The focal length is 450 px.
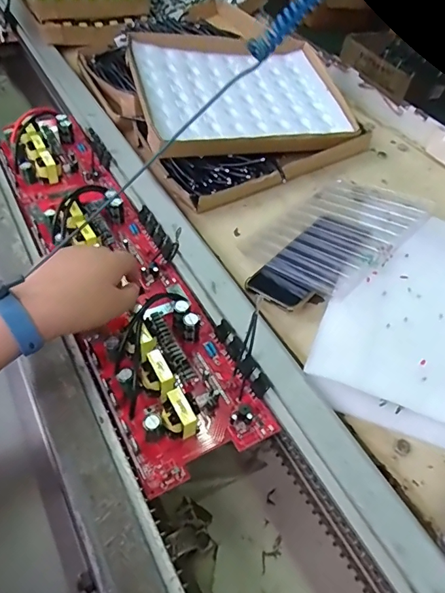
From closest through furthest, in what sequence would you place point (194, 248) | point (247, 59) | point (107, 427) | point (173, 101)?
point (107, 427) < point (194, 248) < point (173, 101) < point (247, 59)

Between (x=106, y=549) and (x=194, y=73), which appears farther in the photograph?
(x=194, y=73)

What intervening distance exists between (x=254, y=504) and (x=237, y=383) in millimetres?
137

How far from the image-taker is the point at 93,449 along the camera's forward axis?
361 mm

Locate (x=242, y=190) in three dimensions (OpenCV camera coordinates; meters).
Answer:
(0.027, -0.146, 0.614)

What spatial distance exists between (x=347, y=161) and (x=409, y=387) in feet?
1.273

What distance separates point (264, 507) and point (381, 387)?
17.2 cm

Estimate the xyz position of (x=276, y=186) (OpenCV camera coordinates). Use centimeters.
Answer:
(7.6, -15.5, 63.2)

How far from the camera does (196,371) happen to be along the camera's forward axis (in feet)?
1.406

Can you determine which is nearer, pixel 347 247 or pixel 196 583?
pixel 196 583

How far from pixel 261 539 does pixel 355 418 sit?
0.495 feet

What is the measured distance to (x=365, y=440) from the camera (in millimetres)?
415

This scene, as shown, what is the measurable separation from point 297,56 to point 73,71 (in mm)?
412

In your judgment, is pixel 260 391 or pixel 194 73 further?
pixel 194 73

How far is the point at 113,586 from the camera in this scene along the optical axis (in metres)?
0.302

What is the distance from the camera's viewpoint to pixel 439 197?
643 mm

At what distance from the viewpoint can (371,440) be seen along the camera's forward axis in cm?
41.4

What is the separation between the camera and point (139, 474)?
0.367m

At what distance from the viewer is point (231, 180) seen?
0.615 metres

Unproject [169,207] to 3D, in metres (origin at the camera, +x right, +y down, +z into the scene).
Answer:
(-0.069, -0.114, 0.575)

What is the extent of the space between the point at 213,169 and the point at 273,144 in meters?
0.096

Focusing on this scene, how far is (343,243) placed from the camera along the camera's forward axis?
1.782 ft

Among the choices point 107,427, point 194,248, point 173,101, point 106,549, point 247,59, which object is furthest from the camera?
point 247,59
